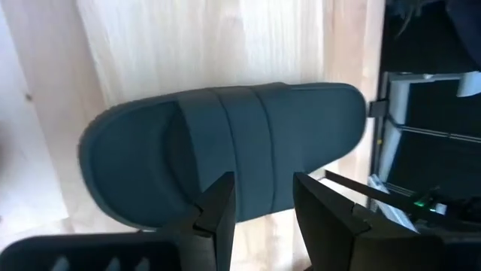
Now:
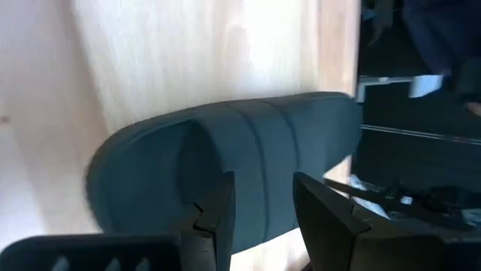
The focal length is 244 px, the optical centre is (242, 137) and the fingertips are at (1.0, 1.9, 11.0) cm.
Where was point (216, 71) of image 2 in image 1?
[208, 58]
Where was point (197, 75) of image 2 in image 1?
[189, 62]
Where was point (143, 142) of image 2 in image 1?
[125, 120]
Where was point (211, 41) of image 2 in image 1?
[203, 30]
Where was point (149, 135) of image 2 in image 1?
[131, 113]
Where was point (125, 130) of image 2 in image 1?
[114, 108]
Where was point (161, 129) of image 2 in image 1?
[143, 109]
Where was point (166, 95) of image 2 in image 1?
[158, 78]
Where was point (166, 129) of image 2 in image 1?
[149, 109]
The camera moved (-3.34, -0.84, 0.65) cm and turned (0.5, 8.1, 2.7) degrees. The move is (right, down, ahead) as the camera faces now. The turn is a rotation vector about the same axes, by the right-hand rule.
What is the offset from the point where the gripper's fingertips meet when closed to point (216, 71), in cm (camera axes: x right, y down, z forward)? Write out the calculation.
In image 1: (208, 58)
Lens distortion: small
Corrected for the turn = (208, 58) rotated by (-0.5, -8.1, -2.7) degrees = (168, 60)
Shift in x = 168 − 216 = -48 px
Pixels from centre = 168 − 242 = -74 px
Depth = (focal length × move right − pixels from centre × move ahead) ÷ shift = (244 × (-3.34) − (-74) × 0.65) ÷ (-48) = (-814.96 − (-48.1)) ÷ (-48) = -766.86 ÷ (-48) = 16.0 cm
Right of the camera = (x − centre x) × depth ÷ focal length = (216 − 242) × 16.0 ÷ 244 = -1.7 cm
Down from the camera = (y − centre y) × depth ÷ focal length = (71 − 137) × 16.0 ÷ 244 = -4.3 cm
From the fingertips = (right, down, depth) − fingertips = (-1.7, -4.3, 16.0) − (1.0, 1.9, 11.0) = (-2.7, -6.2, 5.0) cm
Between the fingers? no
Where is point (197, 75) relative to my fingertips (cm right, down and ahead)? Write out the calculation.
In image 1: (189, 62)
Lens distortion: small
Corrected for the turn = (189, 62) rotated by (-0.5, -8.1, -2.7) degrees = (148, 65)
Shift in x = 148 − 197 = -49 px
Pixels from centre = 148 − 242 = -94 px
Depth = (focal length × move right − pixels from centre × move ahead) ÷ shift = (244 × (-3.34) − (-94) × 0.65) ÷ (-49) = (-814.96 − (-61.1)) ÷ (-49) = -753.86 ÷ (-49) = 15.4 cm
Right of the camera = (x − centre x) × depth ÷ focal length = (197 − 242) × 15.4 ÷ 244 = -2.8 cm
Down from the camera = (y − centre y) × depth ÷ focal length = (75 − 137) × 15.4 ÷ 244 = -3.9 cm
From the fingertips = (right, down, depth) − fingertips = (-2.8, -3.9, 15.4) − (1.0, 1.9, 11.0) = (-3.8, -5.8, 4.4) cm
Between the fingers? no
